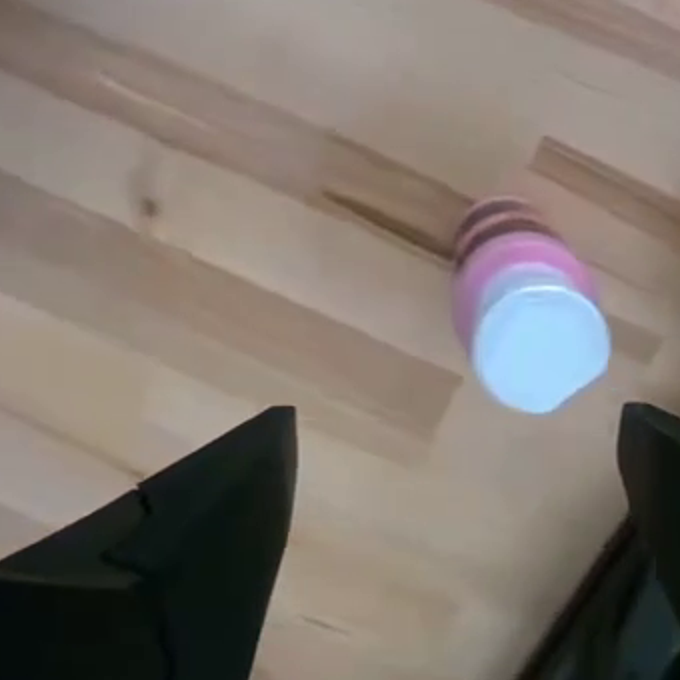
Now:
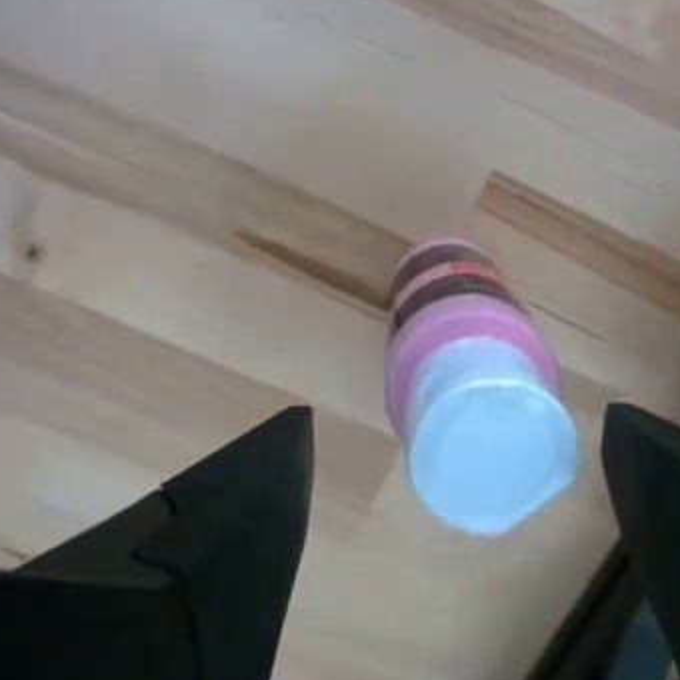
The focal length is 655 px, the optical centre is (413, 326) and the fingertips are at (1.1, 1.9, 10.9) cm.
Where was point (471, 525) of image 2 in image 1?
[523, 402]
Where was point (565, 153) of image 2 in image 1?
[609, 120]
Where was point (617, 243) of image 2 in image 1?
[656, 200]
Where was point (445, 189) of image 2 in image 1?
[502, 153]
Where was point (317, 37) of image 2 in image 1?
[395, 24]
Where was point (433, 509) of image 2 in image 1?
[497, 395]
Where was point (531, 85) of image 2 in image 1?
[580, 60]
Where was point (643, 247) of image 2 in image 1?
out of view
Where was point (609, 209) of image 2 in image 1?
[649, 169]
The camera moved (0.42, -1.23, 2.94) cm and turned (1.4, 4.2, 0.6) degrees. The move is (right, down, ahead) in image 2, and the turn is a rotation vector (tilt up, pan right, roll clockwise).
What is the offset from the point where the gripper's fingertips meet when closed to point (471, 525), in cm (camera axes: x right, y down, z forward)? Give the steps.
Match in image 1: (523, 402)
Lens distortion: small
Without the rotation = (523, 402) rotated by (-1.4, -4.2, -0.6) degrees = (475, 417)
Disparity in y = 417 - 525 = -108 px
Pixels from centre = 417 - 326 = 91 px
Depth = (focal length × move down - pixels from centre × move ahead) / disparity = (655 × (-1.23) - 91 × 2.94) / (-108) = (-805.65 - 267.54) / (-108) = -1073.19 / (-108) = 9.9 cm
Right of the camera = (x - centre x) × depth / focal length = (471 - 413) × 9.9 / 655 = 0.9 cm
Down from the camera = (y - centre y) × depth / focal length = (525 - 326) × 9.9 / 655 = 3.0 cm
Offset = (right, down, depth) - fingertips = (0.9, 3.0, 9.9) - (1.1, 1.9, 10.9) = (-0.2, 1.1, -1.0) cm
If I closed now, would that point be between the fingertips? yes
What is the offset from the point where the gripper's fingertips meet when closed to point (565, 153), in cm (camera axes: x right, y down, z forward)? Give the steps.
Match in image 1: (609, 120)
Lens distortion: small
Without the rotation = (609, 120) rotated by (-1.4, -4.2, -0.6) degrees = (554, 139)
Disparity in y = 139 - 153 = -14 px
Pixels from centre = 139 - 326 = -187 px
Depth = (focal length × move down - pixels from centre × move ahead) / disparity = (655 × (-1.23) - (-187) × 2.94) / (-14) = (-805.65 - (-549.78)) / (-14) = -255.87 / (-14) = 18.3 cm
Right of the camera = (x - centre x) × depth / focal length = (565 - 413) × 18.3 / 655 = 4.2 cm
Down from the camera = (y - centre y) × depth / focal length = (153 - 326) × 18.3 / 655 = -4.8 cm
Offset = (right, down, depth) - fingertips = (4.2, -4.8, 18.3) - (1.1, 1.9, 10.9) = (3.1, -6.7, 7.4) cm
If I closed now, would that point be between the fingertips? no
